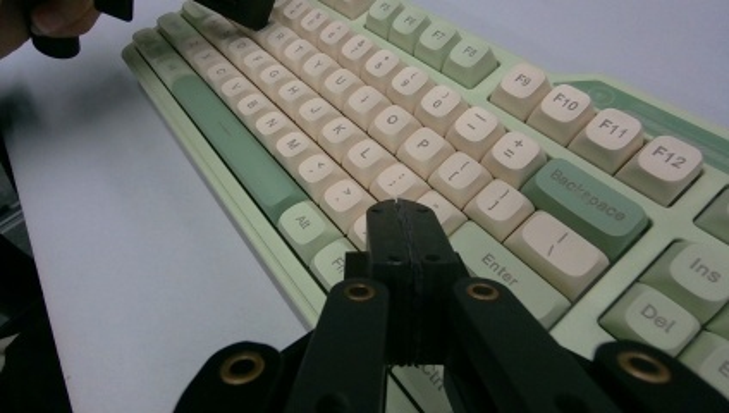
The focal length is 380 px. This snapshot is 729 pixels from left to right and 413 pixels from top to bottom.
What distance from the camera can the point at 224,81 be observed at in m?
0.199

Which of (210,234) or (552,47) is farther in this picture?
(552,47)

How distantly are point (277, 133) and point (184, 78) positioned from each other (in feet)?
0.272

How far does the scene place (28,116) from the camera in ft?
0.871

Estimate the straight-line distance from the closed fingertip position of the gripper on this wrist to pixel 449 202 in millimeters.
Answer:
34

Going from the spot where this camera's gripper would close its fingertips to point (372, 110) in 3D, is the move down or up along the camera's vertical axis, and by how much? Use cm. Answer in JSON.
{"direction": "up", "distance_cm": 4.8}

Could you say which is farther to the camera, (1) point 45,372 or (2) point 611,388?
(1) point 45,372

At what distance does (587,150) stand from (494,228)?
0.148 ft

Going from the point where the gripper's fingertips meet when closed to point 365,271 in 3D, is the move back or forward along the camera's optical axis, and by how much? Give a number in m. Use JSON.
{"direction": "back", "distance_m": 0.032}

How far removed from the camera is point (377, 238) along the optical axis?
0.084 m

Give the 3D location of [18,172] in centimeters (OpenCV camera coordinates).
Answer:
(-21.8, -2.1, 23.4)

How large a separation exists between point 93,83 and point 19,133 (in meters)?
0.058

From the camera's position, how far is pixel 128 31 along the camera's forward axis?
1.002 ft

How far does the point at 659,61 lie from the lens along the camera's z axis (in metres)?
0.190

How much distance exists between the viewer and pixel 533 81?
0.480 feet

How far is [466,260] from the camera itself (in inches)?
4.82

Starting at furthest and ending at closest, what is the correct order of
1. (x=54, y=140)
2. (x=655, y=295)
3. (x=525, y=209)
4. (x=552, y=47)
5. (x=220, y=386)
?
(x=54, y=140) > (x=552, y=47) > (x=525, y=209) > (x=655, y=295) > (x=220, y=386)

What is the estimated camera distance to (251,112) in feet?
0.589

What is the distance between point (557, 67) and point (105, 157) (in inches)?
10.54

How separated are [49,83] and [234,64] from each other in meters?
0.183

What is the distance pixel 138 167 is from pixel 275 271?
0.434ft

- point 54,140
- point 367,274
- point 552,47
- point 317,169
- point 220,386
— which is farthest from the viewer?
point 54,140

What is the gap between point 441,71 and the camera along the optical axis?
0.173 m

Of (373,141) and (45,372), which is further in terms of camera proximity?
(45,372)

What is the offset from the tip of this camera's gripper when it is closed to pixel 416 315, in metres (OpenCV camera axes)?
(0.002, 0.015, -0.038)

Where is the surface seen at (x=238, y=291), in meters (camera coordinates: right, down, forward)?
(-0.055, 0.038, 0.164)

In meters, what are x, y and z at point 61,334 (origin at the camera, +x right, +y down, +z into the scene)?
(-0.138, 0.058, 0.168)
